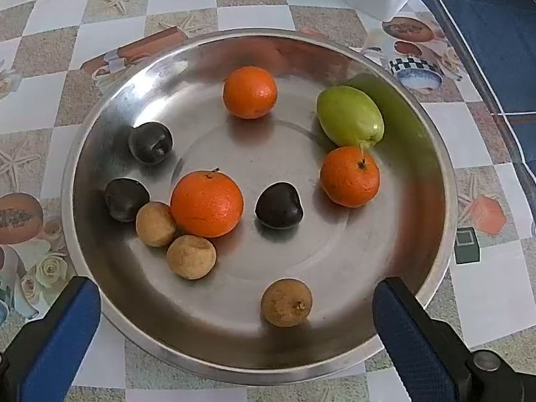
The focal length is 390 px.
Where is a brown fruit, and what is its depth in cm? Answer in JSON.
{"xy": [286, 302], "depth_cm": 18.9}
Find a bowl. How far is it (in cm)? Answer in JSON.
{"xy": [205, 326], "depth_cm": 20.1}
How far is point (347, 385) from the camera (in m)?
0.18
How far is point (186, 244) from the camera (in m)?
0.21
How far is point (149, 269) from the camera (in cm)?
22.0
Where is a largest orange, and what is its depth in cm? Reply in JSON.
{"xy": [205, 202], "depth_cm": 20.6}
